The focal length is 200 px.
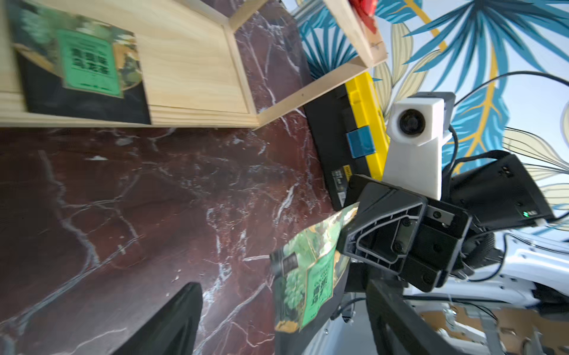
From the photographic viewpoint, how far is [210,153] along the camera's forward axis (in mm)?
281

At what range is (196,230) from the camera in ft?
0.786

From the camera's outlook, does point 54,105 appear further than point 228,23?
No

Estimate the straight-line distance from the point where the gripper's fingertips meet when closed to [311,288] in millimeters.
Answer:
28

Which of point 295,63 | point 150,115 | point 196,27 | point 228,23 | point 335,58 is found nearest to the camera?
point 150,115

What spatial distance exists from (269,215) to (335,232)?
0.235 meters

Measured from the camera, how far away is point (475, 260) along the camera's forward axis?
0.769ft

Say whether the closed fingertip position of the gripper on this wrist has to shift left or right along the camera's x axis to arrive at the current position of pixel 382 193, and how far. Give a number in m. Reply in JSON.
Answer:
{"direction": "right", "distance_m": 0.084}

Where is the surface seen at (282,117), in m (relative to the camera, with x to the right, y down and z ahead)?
(-0.003, -0.133, 0.475)

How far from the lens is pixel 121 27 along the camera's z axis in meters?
0.203

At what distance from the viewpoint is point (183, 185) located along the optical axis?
0.785ft

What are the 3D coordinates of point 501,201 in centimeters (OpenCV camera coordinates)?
(20.0, 2.2, 18.2)

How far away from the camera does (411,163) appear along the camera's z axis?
0.582 feet

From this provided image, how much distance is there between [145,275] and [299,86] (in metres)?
0.559

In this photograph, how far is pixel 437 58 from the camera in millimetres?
575

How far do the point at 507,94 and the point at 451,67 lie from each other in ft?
0.487

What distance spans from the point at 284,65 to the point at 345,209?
1.699 feet

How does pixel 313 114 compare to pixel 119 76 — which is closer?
pixel 119 76

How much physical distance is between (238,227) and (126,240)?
134 mm

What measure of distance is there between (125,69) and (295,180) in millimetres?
337

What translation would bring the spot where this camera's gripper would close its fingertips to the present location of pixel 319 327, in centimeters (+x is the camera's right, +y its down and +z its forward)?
(2.4, 4.7, 4.2)

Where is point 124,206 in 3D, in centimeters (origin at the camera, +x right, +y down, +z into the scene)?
(-15.0, 2.7, 18.8)

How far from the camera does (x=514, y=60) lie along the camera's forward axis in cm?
50.1

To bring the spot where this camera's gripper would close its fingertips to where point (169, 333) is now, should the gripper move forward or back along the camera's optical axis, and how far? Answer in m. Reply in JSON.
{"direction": "back", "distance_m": 0.027}

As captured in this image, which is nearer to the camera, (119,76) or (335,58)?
(119,76)

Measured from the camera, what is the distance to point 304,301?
0.115m

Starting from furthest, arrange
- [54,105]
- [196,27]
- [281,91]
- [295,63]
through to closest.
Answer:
[295,63] > [281,91] > [196,27] > [54,105]
